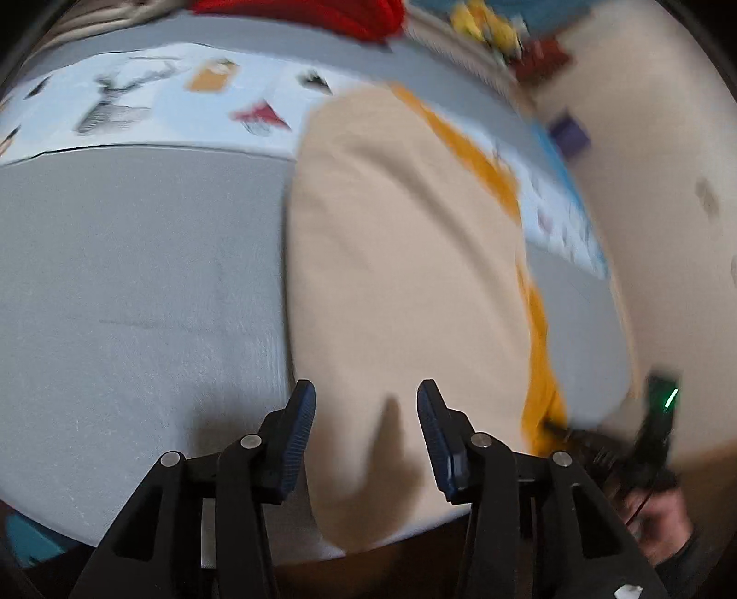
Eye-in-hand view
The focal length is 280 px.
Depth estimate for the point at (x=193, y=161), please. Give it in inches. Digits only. 8
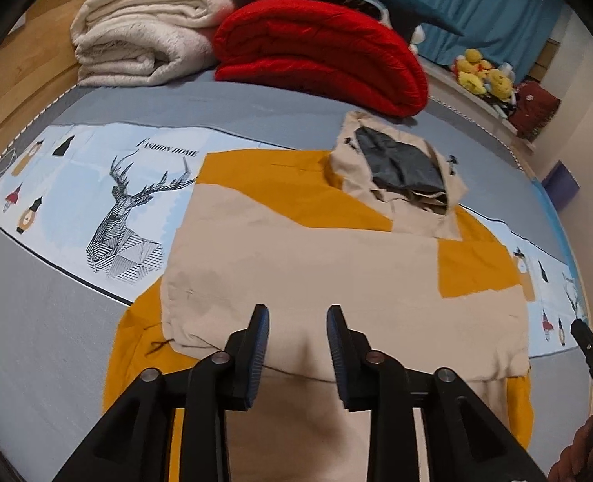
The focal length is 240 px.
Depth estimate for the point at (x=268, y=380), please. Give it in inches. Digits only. 7
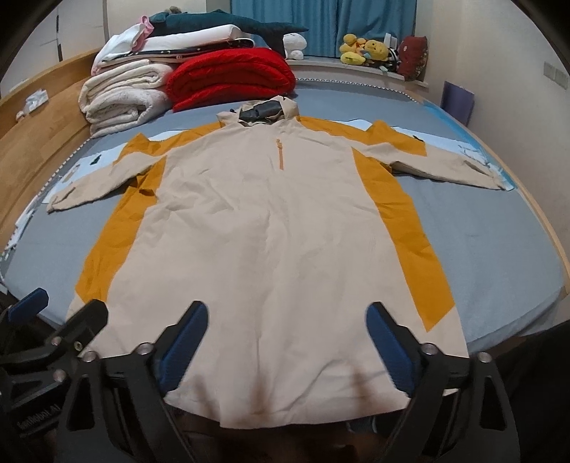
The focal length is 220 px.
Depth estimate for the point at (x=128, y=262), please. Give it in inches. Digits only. 11
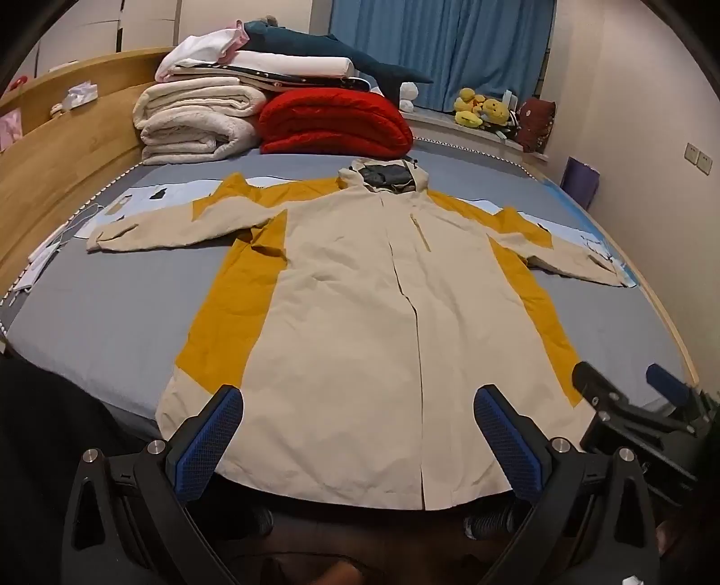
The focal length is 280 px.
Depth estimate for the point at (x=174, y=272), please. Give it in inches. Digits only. 16
